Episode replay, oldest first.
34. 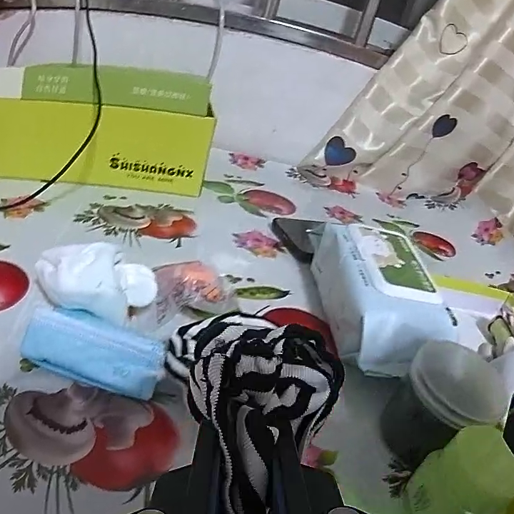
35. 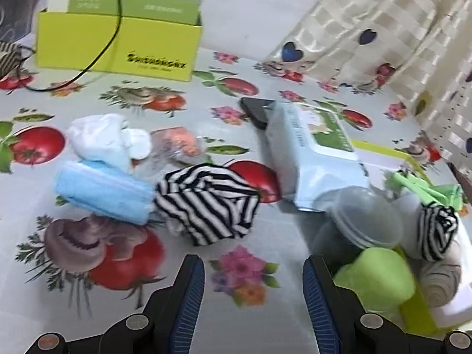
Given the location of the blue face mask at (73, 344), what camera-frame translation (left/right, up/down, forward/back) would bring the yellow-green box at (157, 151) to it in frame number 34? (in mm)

Left by 6 millimetres, down by 199 millimetres, back by 208 millimetres

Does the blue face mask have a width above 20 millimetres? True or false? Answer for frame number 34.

True

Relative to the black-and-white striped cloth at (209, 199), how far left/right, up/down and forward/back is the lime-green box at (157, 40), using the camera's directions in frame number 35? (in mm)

Left by 106 millimetres, up by 230 millimetres, forward by 161 millimetres

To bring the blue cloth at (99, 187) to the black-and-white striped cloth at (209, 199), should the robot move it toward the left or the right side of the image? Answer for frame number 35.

Right

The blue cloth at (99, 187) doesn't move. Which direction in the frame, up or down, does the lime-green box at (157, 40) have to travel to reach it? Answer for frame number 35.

Down

